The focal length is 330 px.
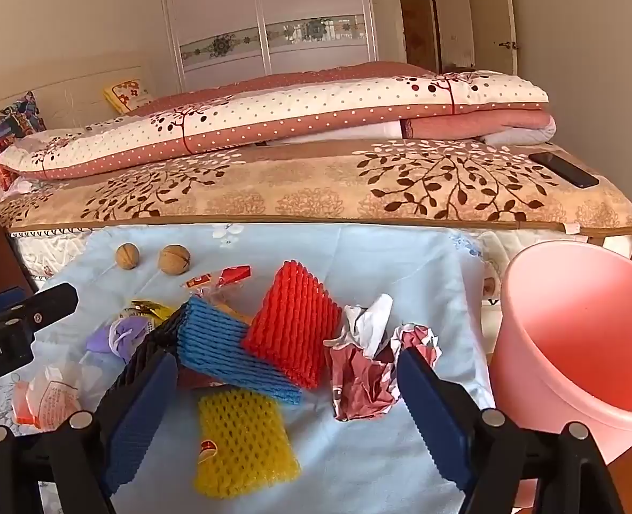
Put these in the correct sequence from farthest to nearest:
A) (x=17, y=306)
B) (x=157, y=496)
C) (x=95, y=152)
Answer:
(x=95, y=152) > (x=157, y=496) > (x=17, y=306)

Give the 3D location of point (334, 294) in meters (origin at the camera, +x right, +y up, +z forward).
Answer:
(0.017, -0.035, 0.307)

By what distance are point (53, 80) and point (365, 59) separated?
7.189ft

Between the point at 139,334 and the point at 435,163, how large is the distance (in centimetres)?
51.2

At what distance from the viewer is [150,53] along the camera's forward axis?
2.044m

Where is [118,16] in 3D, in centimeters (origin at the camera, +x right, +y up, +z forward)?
(-138.1, 178.6, 159.5)

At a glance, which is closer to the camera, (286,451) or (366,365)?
(286,451)

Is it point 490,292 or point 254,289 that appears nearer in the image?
point 254,289

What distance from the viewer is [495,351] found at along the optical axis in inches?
10.15

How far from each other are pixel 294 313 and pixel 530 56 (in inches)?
103.87

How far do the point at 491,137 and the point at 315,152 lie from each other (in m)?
0.400

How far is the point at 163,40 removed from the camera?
2195mm

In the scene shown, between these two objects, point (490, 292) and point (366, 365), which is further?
point (490, 292)

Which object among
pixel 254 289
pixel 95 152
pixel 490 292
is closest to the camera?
pixel 254 289

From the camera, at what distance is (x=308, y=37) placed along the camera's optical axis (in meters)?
2.212

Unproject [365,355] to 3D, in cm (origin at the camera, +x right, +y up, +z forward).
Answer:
(3.3, -6.5, 20.9)

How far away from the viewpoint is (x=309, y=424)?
193mm

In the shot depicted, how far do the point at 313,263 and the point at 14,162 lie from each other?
128.6 centimetres

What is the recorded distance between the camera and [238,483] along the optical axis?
0.142 m

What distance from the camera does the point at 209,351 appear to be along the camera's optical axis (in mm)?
180

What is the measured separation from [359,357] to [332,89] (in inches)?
23.63

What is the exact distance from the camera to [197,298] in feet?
0.670

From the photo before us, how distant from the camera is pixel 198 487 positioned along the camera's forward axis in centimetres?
13.9
